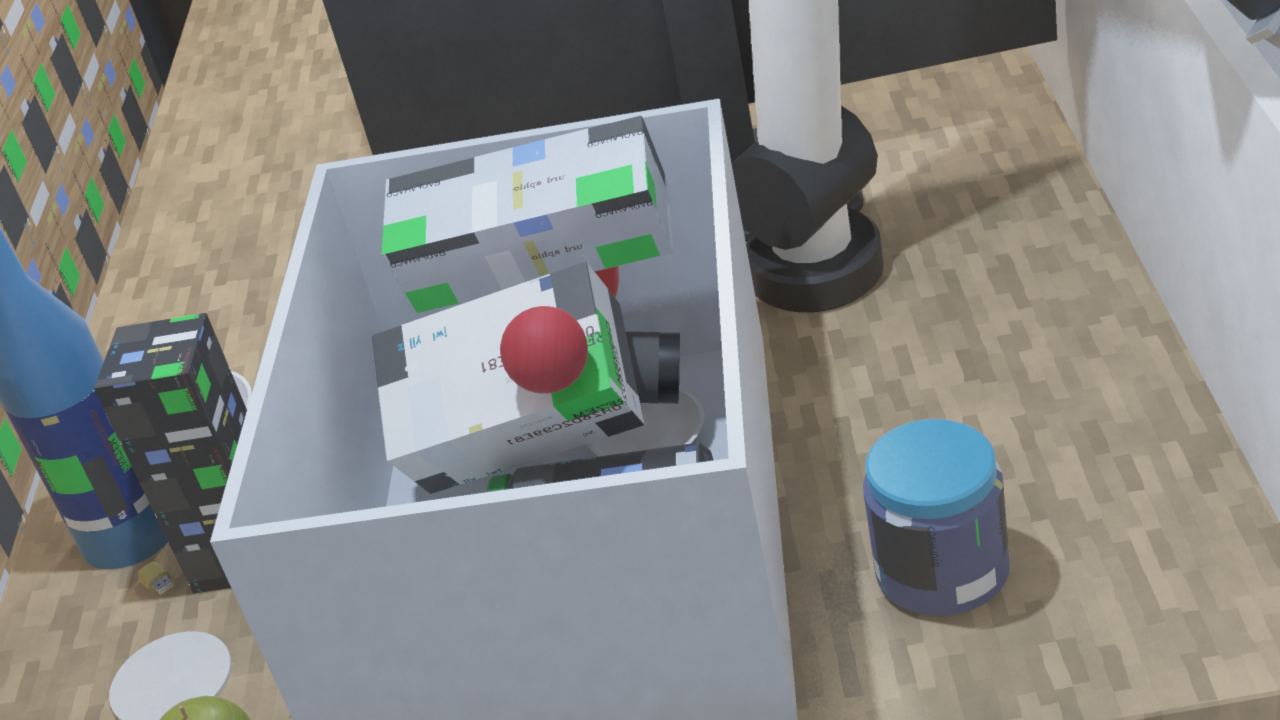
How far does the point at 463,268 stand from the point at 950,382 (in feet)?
1.226

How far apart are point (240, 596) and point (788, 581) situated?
371 mm

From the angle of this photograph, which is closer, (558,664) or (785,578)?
(558,664)

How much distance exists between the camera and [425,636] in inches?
39.90

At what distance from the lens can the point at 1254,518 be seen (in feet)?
3.726

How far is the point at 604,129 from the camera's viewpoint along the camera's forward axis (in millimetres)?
1206

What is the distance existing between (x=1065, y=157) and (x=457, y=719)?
763 millimetres

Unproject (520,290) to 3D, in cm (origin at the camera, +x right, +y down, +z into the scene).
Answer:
(-8.1, -4.7, 118.4)

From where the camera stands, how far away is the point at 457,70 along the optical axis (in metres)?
1.465

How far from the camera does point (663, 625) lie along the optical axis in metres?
1.008

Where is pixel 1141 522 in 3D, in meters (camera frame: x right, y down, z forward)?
(0.331, 0.107, 1.151)

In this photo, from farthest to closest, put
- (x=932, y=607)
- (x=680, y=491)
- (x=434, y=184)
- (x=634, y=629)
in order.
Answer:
(x=434, y=184) → (x=932, y=607) → (x=634, y=629) → (x=680, y=491)

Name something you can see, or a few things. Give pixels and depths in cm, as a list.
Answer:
- jar [936,517]: 106.4 cm
- USB stick [155,577]: 127.7 cm

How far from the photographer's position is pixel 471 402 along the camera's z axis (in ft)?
3.809

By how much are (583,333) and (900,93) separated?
638mm

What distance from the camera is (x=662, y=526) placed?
960 millimetres

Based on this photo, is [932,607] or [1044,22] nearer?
[932,607]

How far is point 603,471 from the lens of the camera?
1.170 m
